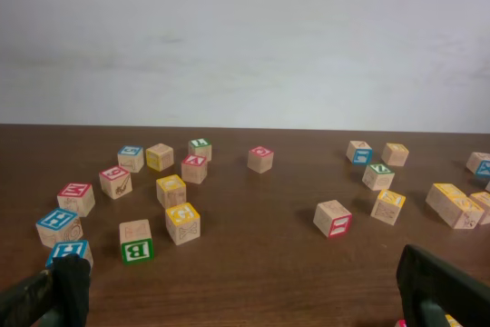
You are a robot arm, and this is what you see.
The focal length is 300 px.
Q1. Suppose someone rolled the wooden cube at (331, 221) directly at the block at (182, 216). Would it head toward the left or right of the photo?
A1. left

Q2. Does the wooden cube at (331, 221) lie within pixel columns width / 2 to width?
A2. yes

